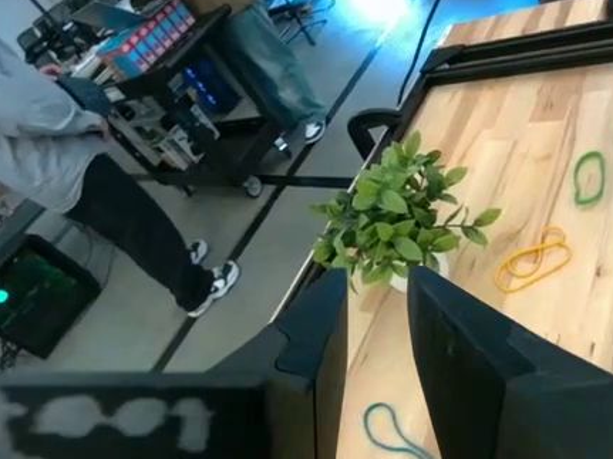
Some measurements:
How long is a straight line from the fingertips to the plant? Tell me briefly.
That's about 28.2 centimeters.
